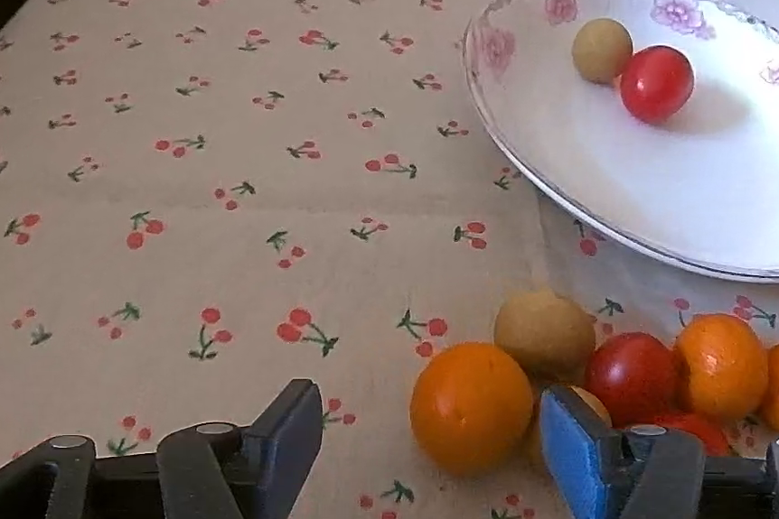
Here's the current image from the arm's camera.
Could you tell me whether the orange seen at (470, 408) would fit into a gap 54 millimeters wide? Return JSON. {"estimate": true}
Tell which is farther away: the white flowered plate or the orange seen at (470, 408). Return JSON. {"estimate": "white flowered plate"}
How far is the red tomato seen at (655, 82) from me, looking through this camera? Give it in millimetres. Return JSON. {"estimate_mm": 265}
